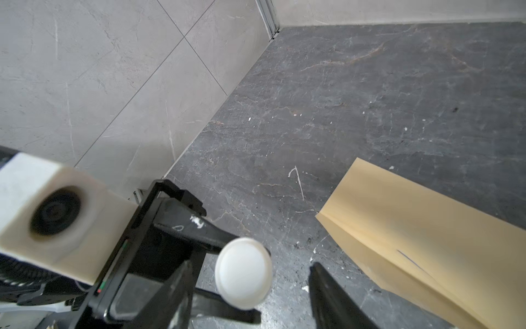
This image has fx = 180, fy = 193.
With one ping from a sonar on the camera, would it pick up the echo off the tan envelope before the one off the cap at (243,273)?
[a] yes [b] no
[b] no

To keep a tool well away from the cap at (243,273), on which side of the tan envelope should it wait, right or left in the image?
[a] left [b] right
[b] right

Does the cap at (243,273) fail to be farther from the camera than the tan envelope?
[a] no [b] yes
[b] yes

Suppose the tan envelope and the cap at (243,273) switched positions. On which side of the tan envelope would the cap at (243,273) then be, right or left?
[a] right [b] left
[a] right

